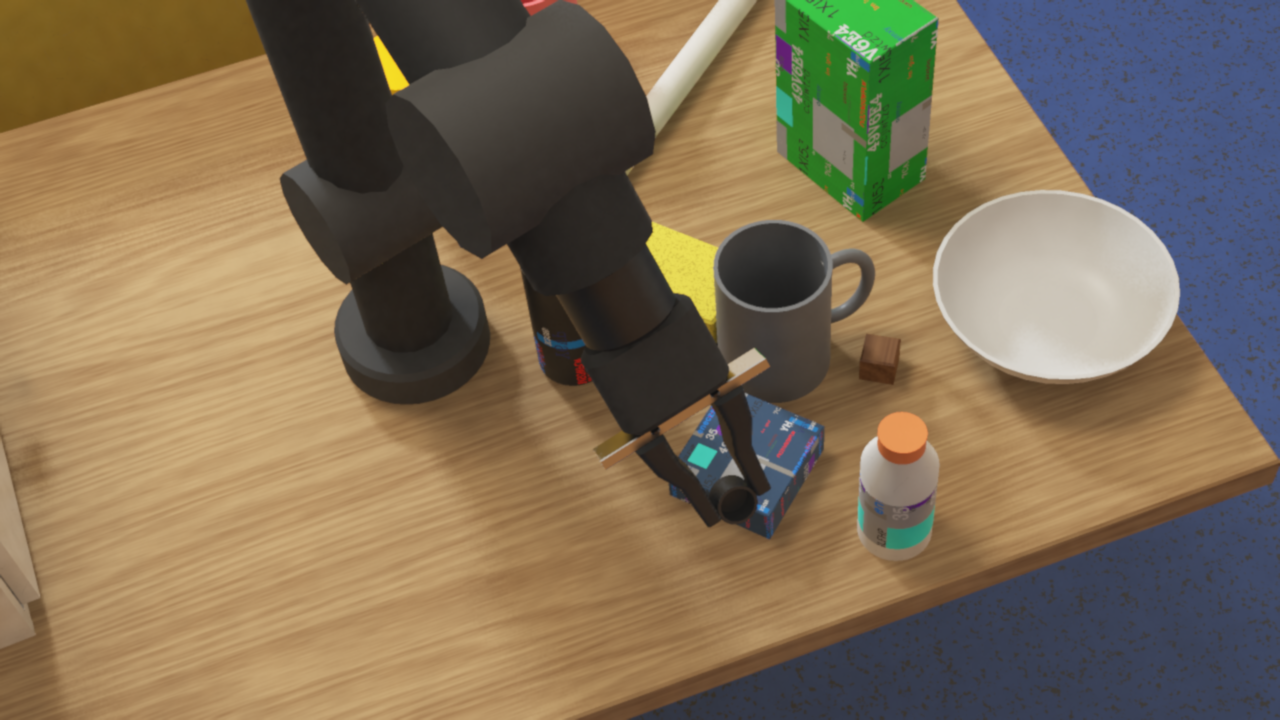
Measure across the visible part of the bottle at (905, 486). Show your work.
Real size ≈ 4.7 cm
Edge pixels: (859, 484), (936, 488)
Apparent size = √((936 − 859)² + (488 − 484)²) = 77 px
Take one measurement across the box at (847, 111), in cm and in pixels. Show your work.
Real size ≈ 11.8 cm
Edge pixels: (776, 111), (930, 111)
Apparent size = 930 − 776 = 154 px
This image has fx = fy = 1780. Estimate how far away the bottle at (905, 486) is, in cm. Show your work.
Distance from the camera = focal length × real size ÷ apparent size = 1780 × 4.7 ÷ 77 = 108.6 cm
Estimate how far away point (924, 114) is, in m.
1.292
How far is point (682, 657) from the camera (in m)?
1.132
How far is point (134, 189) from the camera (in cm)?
140.8
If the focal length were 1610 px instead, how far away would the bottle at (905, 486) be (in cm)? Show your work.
Distance from the camera = focal length × real size ÷ apparent size = 1610 × 4.7 ÷ 77 = 98.3 cm
